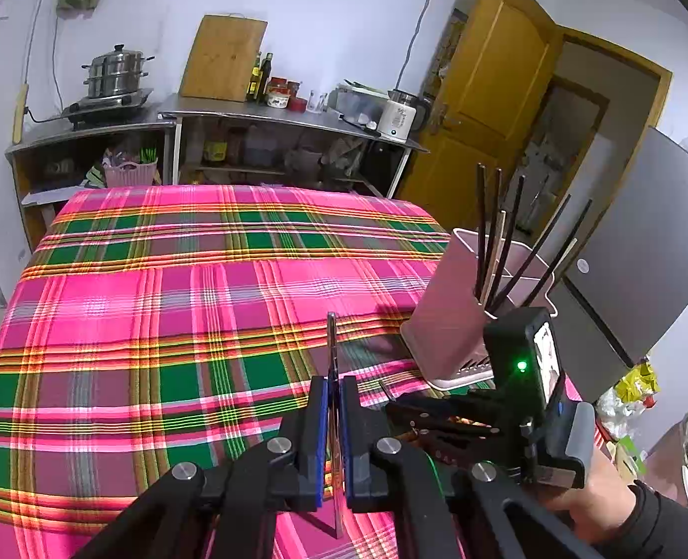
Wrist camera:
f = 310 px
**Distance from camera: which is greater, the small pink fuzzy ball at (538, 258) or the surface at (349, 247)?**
small pink fuzzy ball not found

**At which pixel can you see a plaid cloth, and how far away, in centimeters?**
(150, 336), 24.2 cm

